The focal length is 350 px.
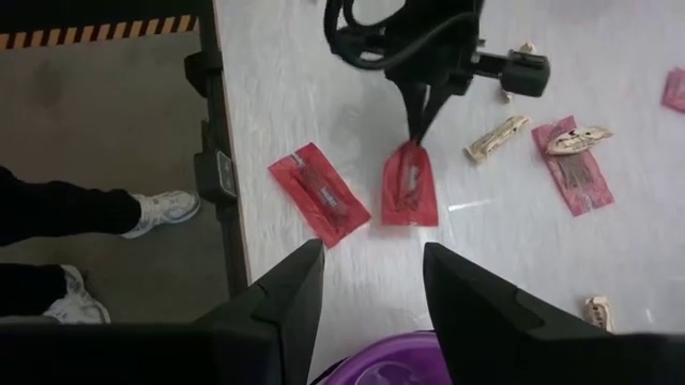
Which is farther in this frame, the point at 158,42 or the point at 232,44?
the point at 158,42

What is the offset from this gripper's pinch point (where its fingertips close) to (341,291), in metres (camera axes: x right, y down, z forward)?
(-0.012, 0.083, 0.255)

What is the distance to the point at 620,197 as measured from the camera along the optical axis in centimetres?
40.0

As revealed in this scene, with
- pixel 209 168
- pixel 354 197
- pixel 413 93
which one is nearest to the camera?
pixel 413 93

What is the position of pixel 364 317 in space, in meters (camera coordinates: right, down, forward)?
(0.022, 0.126, 0.359)

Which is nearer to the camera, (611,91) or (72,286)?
(611,91)

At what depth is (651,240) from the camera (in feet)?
1.28

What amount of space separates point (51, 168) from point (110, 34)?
0.59 metres

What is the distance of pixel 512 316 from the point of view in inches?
2.48

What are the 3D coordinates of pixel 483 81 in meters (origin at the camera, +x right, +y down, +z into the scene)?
(0.173, -0.140, 0.428)

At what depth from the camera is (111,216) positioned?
1027 mm

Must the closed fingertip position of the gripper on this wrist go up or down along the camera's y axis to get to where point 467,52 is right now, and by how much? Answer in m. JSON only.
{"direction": "up", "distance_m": 0.131}

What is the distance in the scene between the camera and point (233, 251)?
1.220 ft

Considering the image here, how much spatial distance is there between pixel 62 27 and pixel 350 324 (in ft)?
5.79

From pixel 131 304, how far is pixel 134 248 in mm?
193

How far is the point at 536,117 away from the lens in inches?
16.54

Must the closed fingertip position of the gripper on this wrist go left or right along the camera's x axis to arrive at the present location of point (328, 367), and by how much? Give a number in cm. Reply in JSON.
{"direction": "left", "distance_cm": 2.6}

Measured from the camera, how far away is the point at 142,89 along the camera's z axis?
1.36 meters

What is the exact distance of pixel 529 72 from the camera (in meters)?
0.26

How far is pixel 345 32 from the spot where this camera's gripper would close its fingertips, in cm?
25.6

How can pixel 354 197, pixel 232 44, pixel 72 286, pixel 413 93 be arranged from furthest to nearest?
pixel 72 286 > pixel 232 44 > pixel 354 197 > pixel 413 93

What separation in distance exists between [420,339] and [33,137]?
5.411 feet

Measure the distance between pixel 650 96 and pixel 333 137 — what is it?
40.1cm

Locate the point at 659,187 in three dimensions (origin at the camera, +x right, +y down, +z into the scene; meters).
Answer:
(0.371, -0.008, 0.404)

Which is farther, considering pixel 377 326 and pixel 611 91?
pixel 611 91

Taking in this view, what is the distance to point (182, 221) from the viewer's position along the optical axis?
127.1 centimetres
